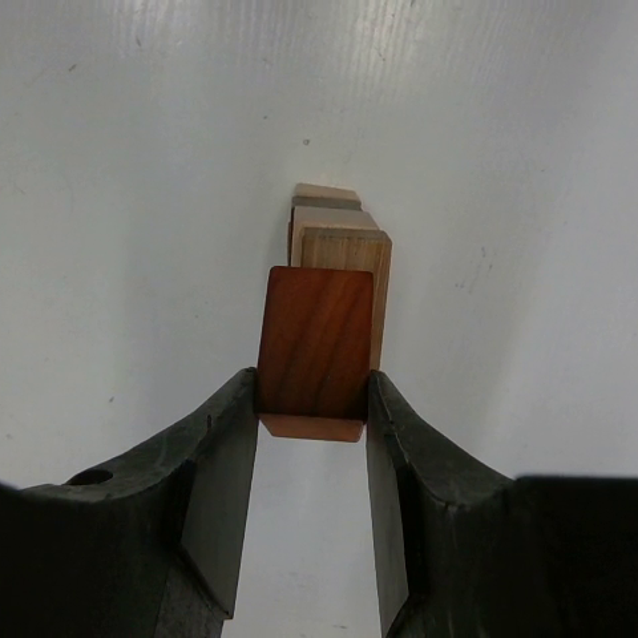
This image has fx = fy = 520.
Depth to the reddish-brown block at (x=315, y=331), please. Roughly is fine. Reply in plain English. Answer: From the lens, the reddish-brown block at (x=315, y=331) is about 14 centimetres away.
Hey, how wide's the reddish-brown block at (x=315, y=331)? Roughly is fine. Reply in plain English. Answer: The span of the reddish-brown block at (x=315, y=331) from edge to edge is 3 centimetres.
